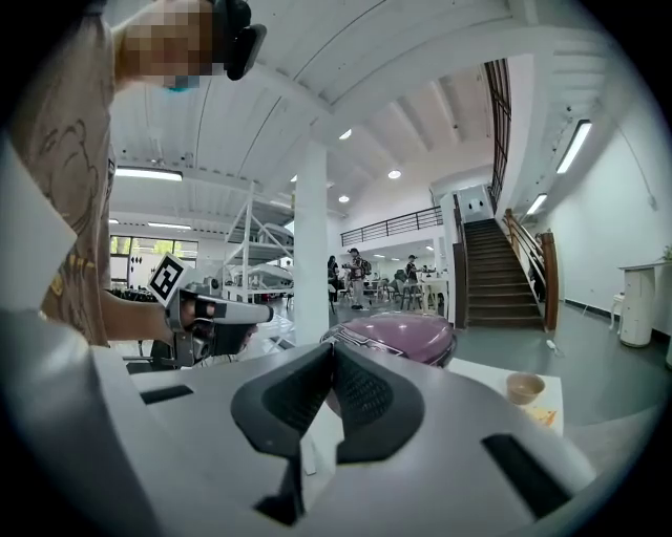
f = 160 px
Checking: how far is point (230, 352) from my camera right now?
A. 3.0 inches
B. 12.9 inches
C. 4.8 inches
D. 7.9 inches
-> D.
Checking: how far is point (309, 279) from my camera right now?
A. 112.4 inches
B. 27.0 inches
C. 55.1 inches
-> C.
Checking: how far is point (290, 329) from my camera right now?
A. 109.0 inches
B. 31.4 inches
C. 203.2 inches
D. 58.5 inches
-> D.
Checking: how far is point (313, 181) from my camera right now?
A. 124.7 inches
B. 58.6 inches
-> B.
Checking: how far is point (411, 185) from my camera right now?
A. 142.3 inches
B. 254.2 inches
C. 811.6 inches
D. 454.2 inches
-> B.
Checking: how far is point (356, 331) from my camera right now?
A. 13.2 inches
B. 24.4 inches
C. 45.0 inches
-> A.
